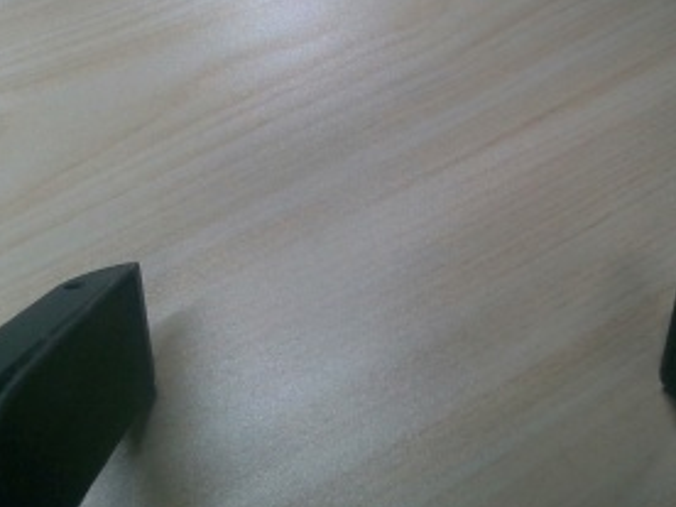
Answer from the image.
(1) Point (140,155) is how far from the camera, in millimetres?
Solution: 137
(2) Say how far point (596,167) is from point (307,82). In millimetres, please.
Solution: 80
(3) How much farther from the viewer is point (307,82) than point (486,334), in millimetres?
Solution: 29
(4) Has point (596,167) got more than 62 mm of space between it and the camera? Answer yes or no.
Solution: yes
(5) Point (57,180) is how far from the camera, in millimetres?
Solution: 135
(6) Work out how far point (64,162) is from the camera's viewpoint. In millimetres, please.
Solution: 137
